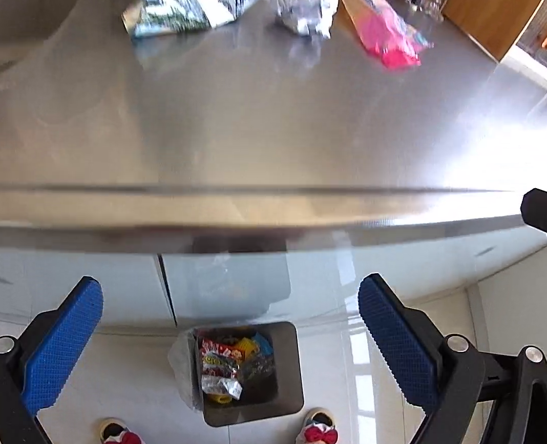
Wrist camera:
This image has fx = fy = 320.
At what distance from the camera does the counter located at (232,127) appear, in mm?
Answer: 169
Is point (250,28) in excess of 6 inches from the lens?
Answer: Yes.
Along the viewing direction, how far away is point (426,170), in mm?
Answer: 196
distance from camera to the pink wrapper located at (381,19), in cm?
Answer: 24.7
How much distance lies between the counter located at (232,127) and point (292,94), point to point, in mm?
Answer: 53
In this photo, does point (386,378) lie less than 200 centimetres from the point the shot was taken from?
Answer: Yes.
